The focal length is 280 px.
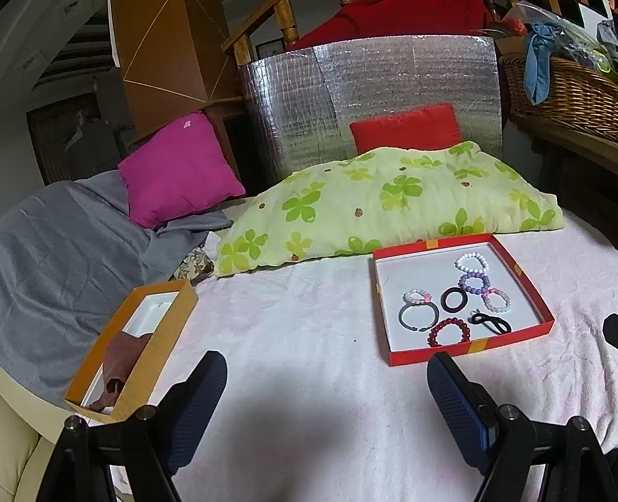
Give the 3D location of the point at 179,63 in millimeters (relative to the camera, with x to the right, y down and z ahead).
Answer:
(-492, -714, 804)

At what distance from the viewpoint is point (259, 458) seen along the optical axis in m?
0.281

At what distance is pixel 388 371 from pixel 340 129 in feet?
3.213

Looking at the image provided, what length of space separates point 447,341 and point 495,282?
16.8 centimetres

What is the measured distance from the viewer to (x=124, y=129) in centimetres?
360.4

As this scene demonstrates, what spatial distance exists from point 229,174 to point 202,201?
0.123 m

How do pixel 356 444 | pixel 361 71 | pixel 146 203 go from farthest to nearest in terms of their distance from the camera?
pixel 361 71, pixel 146 203, pixel 356 444

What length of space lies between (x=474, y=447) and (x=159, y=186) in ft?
3.104

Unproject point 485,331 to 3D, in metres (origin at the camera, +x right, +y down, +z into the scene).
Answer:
(0.264, 0.115, 0.348)

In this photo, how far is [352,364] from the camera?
0.377 metres

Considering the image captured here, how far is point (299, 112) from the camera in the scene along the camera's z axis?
1057 mm

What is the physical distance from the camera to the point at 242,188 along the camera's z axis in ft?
2.915

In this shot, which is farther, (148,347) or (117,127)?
(117,127)

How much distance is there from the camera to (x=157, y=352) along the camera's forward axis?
18.02 inches

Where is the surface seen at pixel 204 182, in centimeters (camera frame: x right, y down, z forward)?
(-33.2, -22.2, 83.5)

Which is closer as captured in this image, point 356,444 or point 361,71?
point 356,444

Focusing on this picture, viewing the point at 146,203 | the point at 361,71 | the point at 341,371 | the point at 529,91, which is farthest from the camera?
the point at 361,71

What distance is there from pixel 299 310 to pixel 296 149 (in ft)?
2.777

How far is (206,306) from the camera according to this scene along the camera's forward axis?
1.961ft

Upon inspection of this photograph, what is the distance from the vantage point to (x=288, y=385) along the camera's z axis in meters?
0.371

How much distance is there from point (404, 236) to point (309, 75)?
799 mm

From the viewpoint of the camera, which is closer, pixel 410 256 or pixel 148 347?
pixel 148 347

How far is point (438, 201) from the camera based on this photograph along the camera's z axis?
56.1 centimetres
